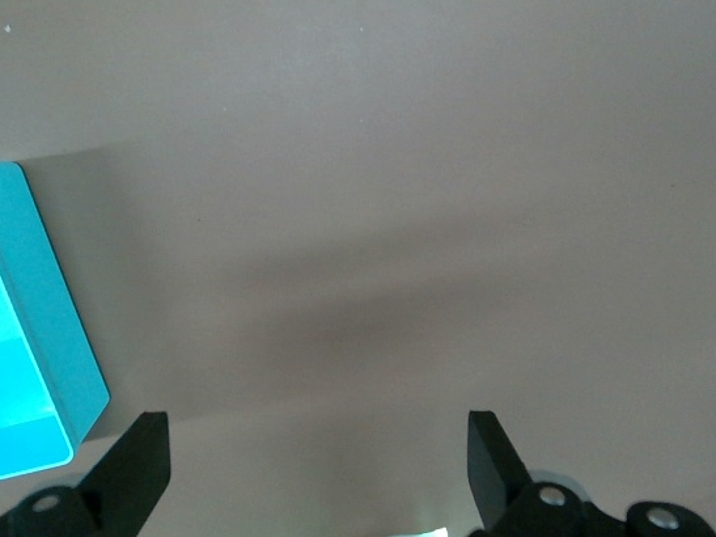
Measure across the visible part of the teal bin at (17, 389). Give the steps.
Actual size ≈ 33.2 cm
Edge pixels: (18, 166), (18, 474)
Size in pixels = 474 - 166 = 308 px
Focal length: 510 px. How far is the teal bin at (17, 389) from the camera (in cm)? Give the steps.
Depth = focal length * actual size / size in pixels = 510 * 33.2 / 308 = 55.0 cm
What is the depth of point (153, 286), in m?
0.579
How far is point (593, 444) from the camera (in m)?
0.618
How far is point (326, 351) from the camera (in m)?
0.594
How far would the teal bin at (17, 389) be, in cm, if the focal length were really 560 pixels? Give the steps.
Depth = focal length * actual size / size in pixels = 560 * 33.2 / 308 = 60.4 cm
